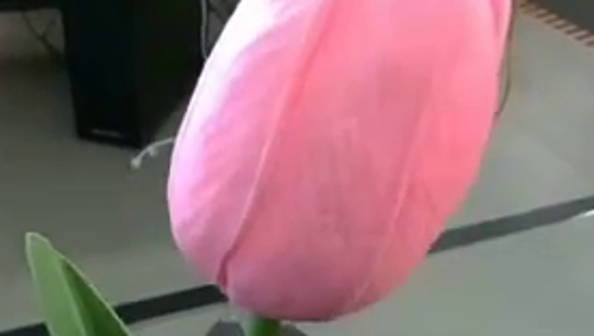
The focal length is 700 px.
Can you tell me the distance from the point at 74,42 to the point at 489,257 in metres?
1.343

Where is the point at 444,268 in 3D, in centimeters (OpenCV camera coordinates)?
(37.7, 26.5, 188.0)

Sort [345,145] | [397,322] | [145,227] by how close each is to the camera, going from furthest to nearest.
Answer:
1. [145,227]
2. [397,322]
3. [345,145]

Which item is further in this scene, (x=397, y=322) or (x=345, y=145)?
(x=397, y=322)

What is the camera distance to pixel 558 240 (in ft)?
6.609

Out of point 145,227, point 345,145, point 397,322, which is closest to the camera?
point 345,145

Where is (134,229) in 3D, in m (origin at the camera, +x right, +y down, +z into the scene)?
(-0.457, 0.171, 1.909)

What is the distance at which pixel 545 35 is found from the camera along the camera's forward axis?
10.392ft

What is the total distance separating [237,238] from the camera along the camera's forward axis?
8.4cm

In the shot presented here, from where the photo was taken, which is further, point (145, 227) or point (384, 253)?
point (145, 227)

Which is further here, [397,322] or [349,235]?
[397,322]

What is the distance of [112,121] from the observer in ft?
7.281

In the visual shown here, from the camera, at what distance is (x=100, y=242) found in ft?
6.077

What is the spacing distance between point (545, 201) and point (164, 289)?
3.791 ft

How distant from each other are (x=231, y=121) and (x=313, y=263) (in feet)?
0.064

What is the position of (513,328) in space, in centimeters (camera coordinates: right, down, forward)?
(50.6, 38.4, 171.6)

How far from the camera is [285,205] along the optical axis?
82 millimetres

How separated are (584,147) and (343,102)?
99.09 inches

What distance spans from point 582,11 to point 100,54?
2.279m

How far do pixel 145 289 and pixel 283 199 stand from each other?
1704 mm

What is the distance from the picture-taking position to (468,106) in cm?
8.4

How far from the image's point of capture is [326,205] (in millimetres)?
82

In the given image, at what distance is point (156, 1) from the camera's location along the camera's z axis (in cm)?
212.4
